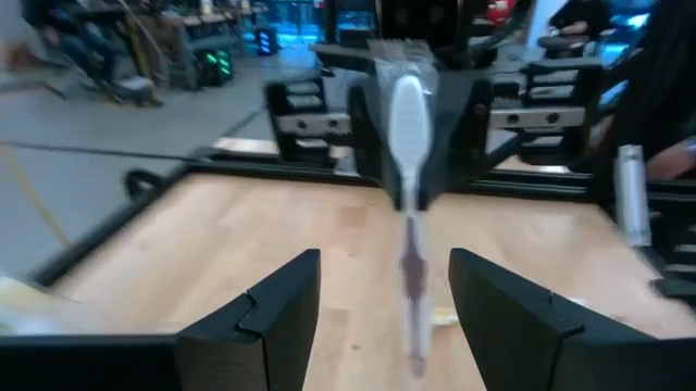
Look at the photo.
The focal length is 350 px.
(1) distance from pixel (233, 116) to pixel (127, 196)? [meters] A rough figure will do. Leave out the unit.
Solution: 3.33
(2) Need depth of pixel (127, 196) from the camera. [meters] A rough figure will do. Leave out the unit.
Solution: 0.60
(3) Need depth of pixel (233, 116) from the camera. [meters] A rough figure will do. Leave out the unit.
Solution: 3.70
